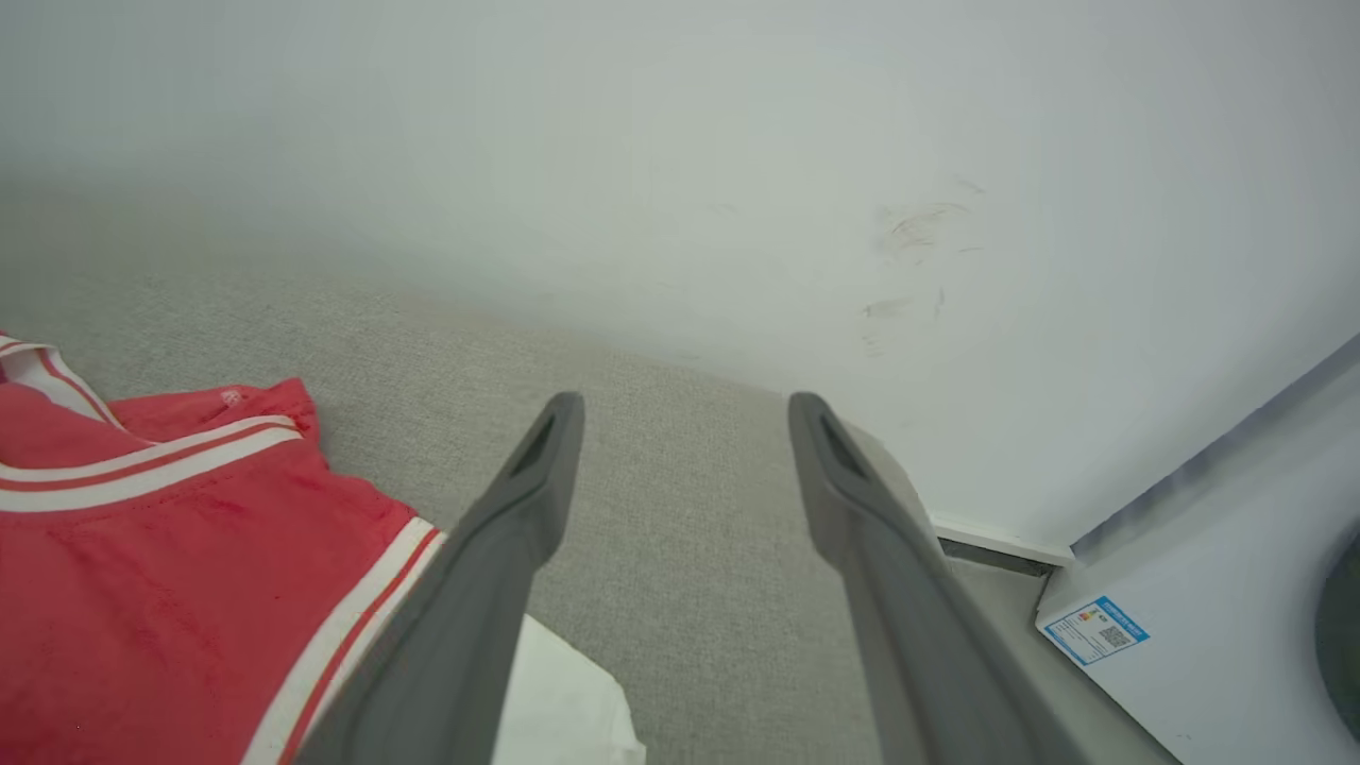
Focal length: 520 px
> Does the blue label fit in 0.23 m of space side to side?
Yes.
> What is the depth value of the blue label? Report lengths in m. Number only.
0.713
